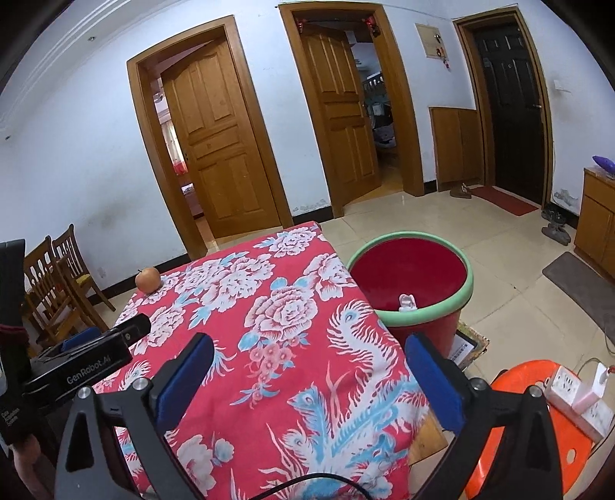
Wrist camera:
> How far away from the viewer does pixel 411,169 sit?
Its depth is about 2.01 m.
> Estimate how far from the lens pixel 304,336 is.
It's roughly 0.29 m from the lens.
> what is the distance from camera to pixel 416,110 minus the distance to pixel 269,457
Roughly 1.48 m.
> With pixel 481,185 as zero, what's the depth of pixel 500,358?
Approximately -1.46 m.
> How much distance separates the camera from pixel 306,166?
Roughly 1.78 m.
